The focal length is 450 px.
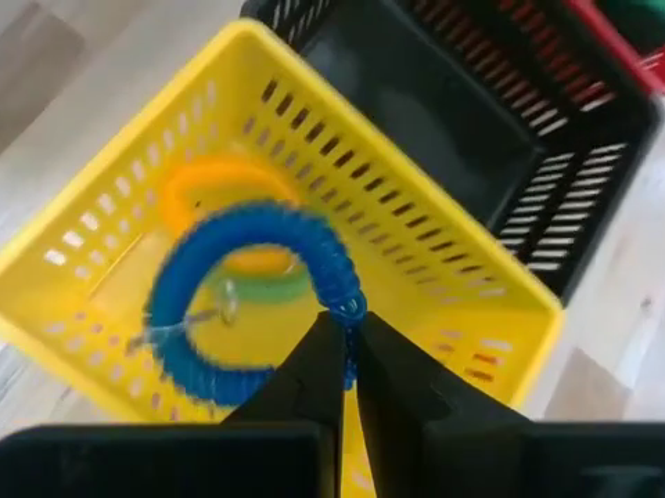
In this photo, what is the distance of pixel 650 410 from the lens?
25.9 cm

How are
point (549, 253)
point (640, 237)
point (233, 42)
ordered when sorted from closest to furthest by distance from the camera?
point (233, 42) < point (549, 253) < point (640, 237)

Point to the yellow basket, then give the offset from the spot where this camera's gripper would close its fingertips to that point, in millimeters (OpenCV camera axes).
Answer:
[460, 277], offset (46, -9, 71)

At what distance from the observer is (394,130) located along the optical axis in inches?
8.64

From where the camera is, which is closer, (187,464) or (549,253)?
(187,464)

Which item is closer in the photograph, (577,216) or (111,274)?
(111,274)

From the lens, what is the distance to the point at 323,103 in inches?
5.69

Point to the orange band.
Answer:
[219, 183]

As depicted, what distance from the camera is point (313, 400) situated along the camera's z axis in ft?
0.21

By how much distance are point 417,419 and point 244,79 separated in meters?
0.13

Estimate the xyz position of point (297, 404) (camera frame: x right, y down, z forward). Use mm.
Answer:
(-5, 22, 62)

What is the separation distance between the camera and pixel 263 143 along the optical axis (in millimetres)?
177

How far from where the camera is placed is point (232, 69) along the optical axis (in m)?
0.15

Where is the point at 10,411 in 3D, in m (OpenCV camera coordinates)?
(-0.115, 0.058, 0.153)

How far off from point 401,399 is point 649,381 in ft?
0.86

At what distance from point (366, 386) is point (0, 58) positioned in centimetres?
18.4

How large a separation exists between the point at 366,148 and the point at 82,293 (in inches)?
4.41

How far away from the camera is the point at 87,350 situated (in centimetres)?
12.8

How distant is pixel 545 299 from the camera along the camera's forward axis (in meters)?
0.17

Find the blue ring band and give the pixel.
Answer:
[238, 299]
